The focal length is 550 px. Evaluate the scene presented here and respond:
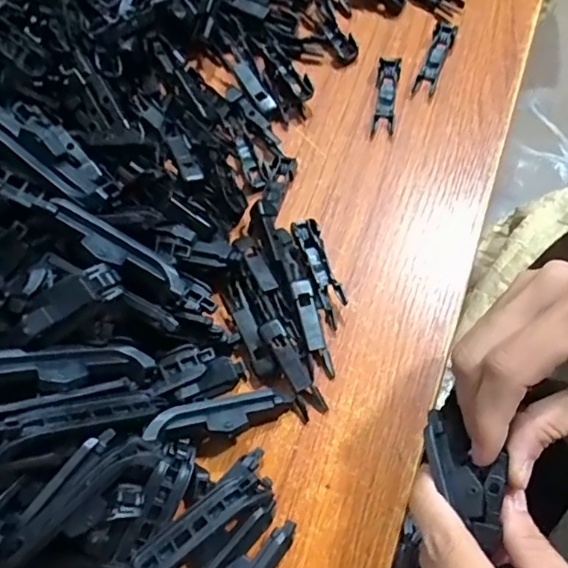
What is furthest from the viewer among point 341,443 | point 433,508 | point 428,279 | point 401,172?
point 401,172

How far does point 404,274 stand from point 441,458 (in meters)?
0.128

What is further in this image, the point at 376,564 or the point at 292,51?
the point at 292,51

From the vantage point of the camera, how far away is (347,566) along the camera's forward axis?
0.809 ft

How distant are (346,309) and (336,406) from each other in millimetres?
55

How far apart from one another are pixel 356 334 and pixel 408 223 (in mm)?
76

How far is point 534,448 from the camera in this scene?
0.632 feet

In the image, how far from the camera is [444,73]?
0.362m

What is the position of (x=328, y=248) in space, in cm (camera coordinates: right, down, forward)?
(2.7, -1.9, 32.5)

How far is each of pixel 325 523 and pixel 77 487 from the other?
114 millimetres

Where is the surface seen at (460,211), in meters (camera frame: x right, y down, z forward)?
(0.104, -0.042, 0.322)

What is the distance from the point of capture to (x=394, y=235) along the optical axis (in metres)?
0.322

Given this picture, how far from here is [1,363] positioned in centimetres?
24.1

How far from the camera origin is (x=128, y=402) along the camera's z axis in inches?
10.44

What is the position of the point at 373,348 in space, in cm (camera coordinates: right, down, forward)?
(4.9, 3.5, 29.2)

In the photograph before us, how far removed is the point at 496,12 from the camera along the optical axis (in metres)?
0.376

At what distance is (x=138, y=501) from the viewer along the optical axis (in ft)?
0.802

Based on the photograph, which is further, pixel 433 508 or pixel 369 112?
pixel 369 112

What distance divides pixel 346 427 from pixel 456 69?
0.791 ft

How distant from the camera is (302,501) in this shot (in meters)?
0.263

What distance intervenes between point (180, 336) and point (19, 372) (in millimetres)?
76

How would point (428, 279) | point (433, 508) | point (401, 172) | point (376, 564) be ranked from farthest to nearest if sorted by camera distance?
1. point (401, 172)
2. point (428, 279)
3. point (376, 564)
4. point (433, 508)

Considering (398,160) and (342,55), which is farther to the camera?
(342,55)
